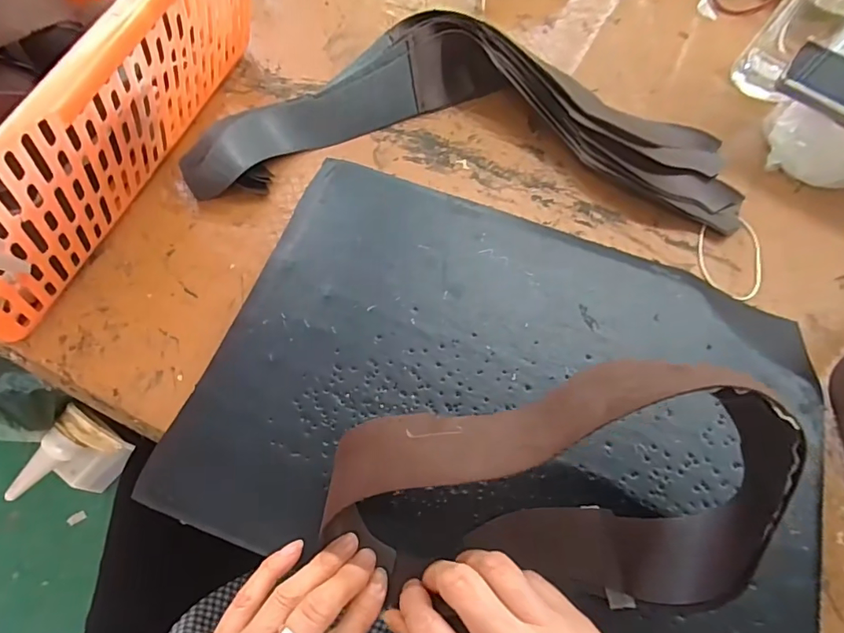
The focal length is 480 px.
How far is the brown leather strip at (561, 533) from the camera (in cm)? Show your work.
Endpoints: (330, 475), (795, 487)
Real span ≈ 24.4 cm
Apparent span = √((795 - 330)² + (487 - 475)²) = 465 px
Distance from the camera = focal length × real span / apparent span = 480 × 24.4 / 465 = 25.2 cm
